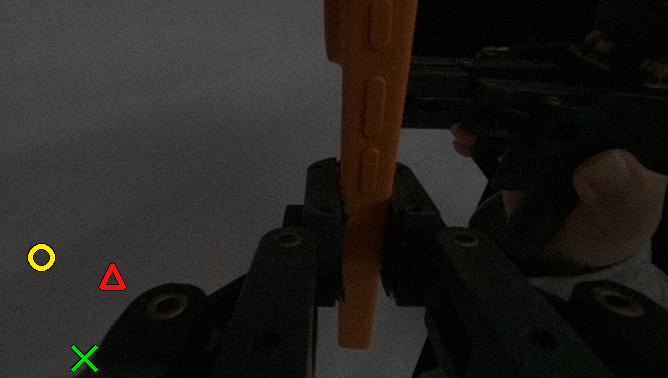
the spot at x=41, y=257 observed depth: 14.0 centimeters.
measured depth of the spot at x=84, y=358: 13.5 centimeters.
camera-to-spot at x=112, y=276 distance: 15.3 centimeters.
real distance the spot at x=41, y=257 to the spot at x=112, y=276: 2.7 centimeters.
